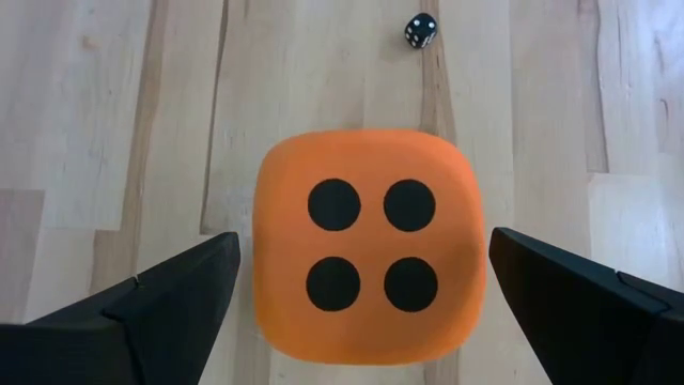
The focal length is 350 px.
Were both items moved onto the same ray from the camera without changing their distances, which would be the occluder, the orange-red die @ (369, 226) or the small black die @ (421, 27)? the orange-red die
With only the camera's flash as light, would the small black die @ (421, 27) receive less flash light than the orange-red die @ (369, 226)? yes
